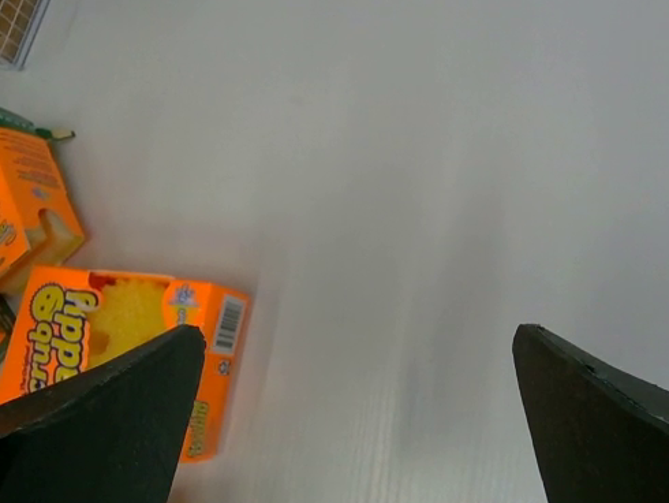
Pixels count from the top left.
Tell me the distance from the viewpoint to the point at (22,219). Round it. 35 centimeters
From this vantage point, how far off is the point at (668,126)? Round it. 31 centimeters
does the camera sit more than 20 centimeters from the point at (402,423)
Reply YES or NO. YES
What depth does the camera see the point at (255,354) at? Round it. 34 centimeters
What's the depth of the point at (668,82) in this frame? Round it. 32 centimeters
